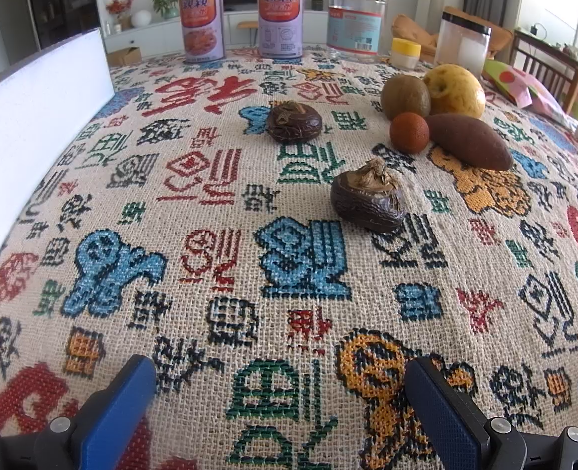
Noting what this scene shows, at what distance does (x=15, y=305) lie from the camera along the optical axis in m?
0.118

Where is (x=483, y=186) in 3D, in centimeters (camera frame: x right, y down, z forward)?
(14.6, -4.0, 19.7)

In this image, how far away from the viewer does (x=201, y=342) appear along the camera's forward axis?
0.375ft

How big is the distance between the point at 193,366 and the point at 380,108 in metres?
0.279

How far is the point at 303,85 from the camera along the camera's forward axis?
0.312 metres

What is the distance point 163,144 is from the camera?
0.222m

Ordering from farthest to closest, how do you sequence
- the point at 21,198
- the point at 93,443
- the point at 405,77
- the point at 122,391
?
the point at 405,77, the point at 21,198, the point at 122,391, the point at 93,443

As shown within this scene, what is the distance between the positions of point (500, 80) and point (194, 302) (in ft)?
1.845

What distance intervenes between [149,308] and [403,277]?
0.387 feet

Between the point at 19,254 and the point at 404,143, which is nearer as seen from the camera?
the point at 19,254

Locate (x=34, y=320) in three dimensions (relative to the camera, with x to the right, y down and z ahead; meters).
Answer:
(-0.131, 0.039, 0.114)

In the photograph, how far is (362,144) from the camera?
222mm

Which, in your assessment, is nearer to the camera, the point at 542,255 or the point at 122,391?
the point at 122,391

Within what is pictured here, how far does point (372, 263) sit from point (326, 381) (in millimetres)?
63

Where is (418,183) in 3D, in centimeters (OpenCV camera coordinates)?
(8.5, -3.5, 19.0)

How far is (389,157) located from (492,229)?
8.8cm

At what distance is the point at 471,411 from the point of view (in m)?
0.066

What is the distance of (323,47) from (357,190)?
17.70 inches

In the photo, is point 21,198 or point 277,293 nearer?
point 277,293

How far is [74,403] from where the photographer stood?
9.0cm

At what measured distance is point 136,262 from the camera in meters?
0.142

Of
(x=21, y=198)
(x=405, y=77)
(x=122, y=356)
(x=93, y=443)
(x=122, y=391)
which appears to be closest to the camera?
(x=93, y=443)

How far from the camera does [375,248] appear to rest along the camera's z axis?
15.1cm
